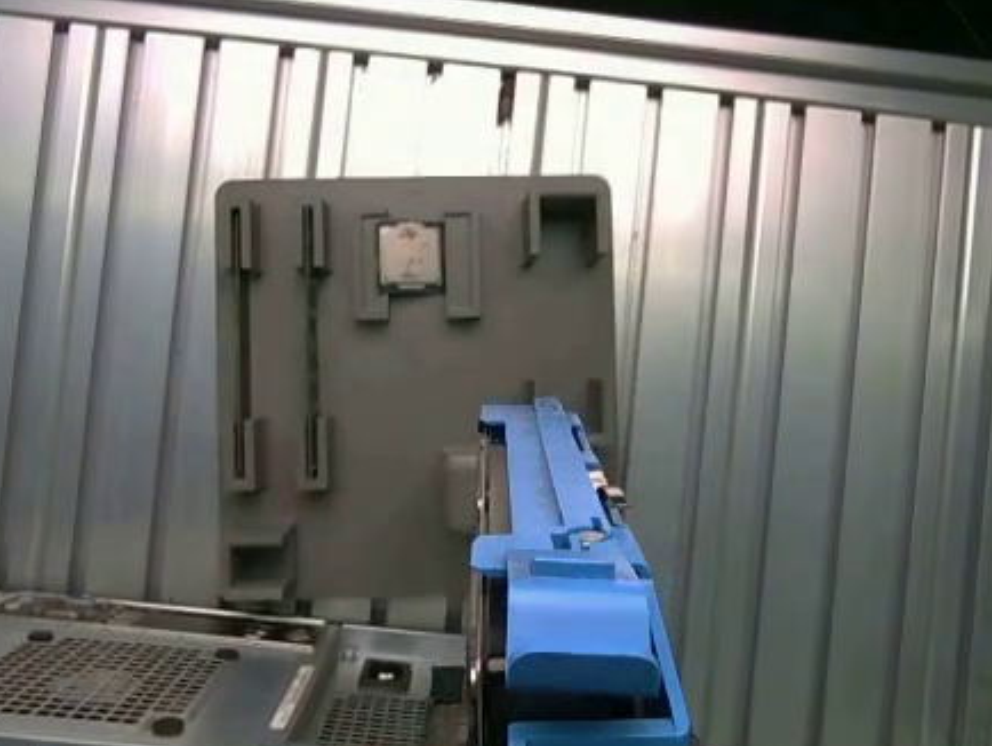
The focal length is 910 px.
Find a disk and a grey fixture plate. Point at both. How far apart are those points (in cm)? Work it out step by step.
Disk: pixel (572, 582), depth ≈ 11.4 cm
Grey fixture plate: pixel (419, 342), depth ≈ 47.2 cm
Difference across the image ≈ 6.1 cm
Depth difference = 47.2 − 11.4 = 35.8 cm
Total distance = √(difference across the image² + depth difference²) = √(6.1² + 35.8²) = 36.3 cm
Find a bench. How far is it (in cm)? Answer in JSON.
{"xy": [865, 364], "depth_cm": 49.4}
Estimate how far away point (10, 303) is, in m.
0.473
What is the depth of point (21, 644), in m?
0.382
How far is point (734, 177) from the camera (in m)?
0.493
